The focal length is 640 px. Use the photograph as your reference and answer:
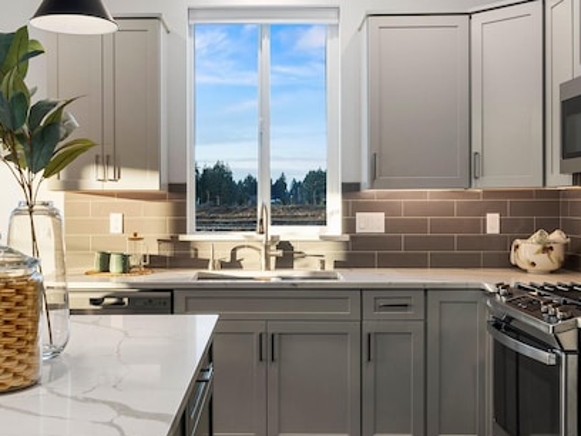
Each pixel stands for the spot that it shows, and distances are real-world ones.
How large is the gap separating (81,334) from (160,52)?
6.95 ft

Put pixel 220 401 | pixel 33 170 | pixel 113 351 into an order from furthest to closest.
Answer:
pixel 220 401, pixel 113 351, pixel 33 170

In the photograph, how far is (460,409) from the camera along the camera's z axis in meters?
3.21

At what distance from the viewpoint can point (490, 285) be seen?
311 centimetres

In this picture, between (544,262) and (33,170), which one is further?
(544,262)

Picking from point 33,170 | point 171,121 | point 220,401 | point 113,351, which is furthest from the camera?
point 171,121

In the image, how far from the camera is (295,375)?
10.5 feet

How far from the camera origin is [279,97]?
3.98 meters

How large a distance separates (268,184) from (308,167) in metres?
0.27

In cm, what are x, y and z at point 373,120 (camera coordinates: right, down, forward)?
(45, -53, 350)

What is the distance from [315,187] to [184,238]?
0.87 m

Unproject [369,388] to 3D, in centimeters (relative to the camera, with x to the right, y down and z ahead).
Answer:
(39, 85, 321)

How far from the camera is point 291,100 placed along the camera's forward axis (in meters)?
3.98

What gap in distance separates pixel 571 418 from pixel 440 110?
1783 mm

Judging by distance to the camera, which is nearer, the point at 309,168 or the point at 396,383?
the point at 396,383

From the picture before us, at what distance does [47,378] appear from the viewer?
1340mm

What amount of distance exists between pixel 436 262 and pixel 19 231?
9.33 ft

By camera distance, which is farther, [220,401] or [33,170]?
[220,401]

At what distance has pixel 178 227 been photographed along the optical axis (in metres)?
3.84

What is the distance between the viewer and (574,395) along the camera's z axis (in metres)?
2.27

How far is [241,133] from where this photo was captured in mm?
3978

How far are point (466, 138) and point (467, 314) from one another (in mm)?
951

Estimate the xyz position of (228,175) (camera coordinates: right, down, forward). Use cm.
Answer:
(-39, -26, 397)
